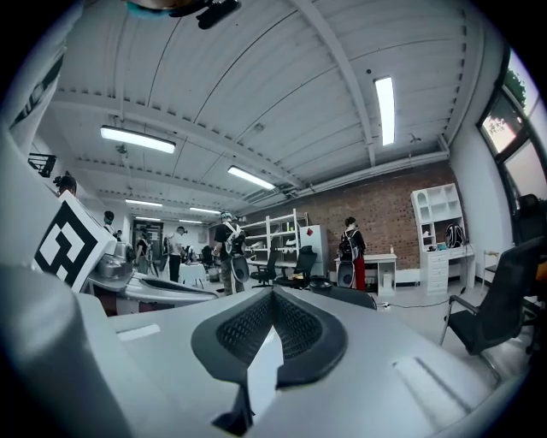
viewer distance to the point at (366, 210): 258.7 centimetres
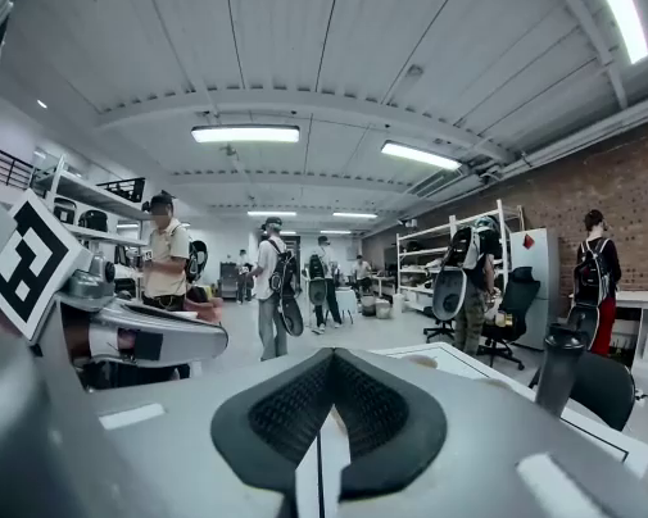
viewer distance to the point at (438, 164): 216.9 centimetres
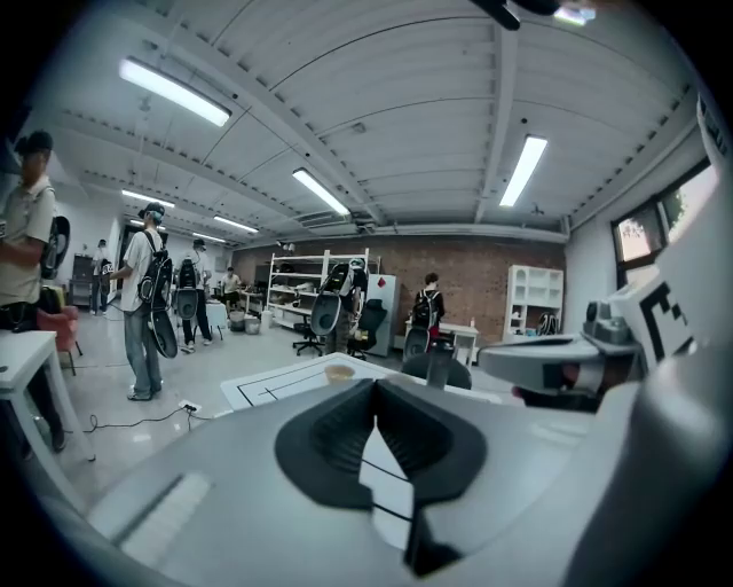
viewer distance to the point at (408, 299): 344.0 centimetres
